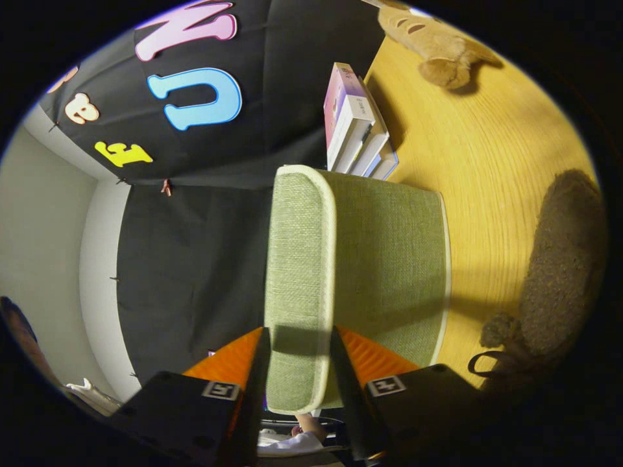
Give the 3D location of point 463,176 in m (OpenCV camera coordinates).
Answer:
(0.154, -0.067, 0.167)

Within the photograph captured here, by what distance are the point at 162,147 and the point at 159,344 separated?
4.140 feet

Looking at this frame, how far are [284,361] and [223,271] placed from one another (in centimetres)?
99.5

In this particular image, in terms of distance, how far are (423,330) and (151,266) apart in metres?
1.35

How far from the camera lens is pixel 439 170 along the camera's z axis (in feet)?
0.68

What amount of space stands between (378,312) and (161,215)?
1.37 meters

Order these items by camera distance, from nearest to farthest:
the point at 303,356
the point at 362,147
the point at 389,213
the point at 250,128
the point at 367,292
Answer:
1. the point at 303,356
2. the point at 367,292
3. the point at 389,213
4. the point at 362,147
5. the point at 250,128

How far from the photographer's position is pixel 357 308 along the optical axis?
5.78 inches

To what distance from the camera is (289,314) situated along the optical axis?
0.13 metres

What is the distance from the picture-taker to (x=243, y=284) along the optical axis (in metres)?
1.00

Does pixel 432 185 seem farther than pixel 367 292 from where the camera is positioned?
Yes

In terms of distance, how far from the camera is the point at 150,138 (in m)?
0.67

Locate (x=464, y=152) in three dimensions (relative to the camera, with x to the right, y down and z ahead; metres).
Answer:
(0.155, -0.094, 0.157)

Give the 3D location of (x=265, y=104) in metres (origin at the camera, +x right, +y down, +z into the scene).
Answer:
(-0.141, -0.488, 0.567)

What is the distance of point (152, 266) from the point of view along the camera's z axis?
99.6 cm

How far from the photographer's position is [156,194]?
44.08 inches

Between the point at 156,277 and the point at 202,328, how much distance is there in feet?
1.45

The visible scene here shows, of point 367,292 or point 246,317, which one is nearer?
point 367,292

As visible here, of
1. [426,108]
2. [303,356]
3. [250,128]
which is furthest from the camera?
[250,128]

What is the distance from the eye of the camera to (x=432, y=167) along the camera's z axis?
21.7 cm

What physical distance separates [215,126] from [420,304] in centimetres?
87.9

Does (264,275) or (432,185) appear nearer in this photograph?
(432,185)

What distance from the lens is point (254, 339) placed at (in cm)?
10.9
